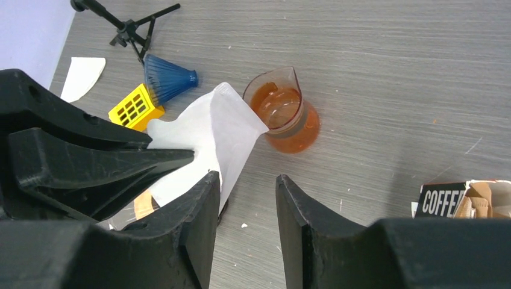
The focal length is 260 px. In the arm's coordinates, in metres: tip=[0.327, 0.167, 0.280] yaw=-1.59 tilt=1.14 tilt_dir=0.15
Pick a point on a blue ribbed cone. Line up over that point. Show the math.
Blue ribbed cone: pixel (169, 79)
Where the gripper would land: (307, 198)
Offset right in the image ≈ -0.221 m
Offset up in the image ≈ 0.205 m
Image right, in the arm's axes = (cos(yaw), sin(yaw)) = (cos(-1.59), sin(-1.59)) = (-0.019, -1.000)
Image up, in the arm's axes = (-sin(yaw), cos(yaw)) = (1.000, -0.019)
Move = offset right * image right + offset up * image up = -0.221 * (-0.019, -1.000) + 0.205 * (1.000, -0.019) = (0.209, 0.217) m
New position = tip + move = (0.327, 0.167) + (0.209, 0.217) = (0.536, 0.384) m
Length of the move = sqrt(0.209^2 + 0.217^2) = 0.301 m
Lined up before the move (within 0.02 m)? 0.301 >= 0.02, so no
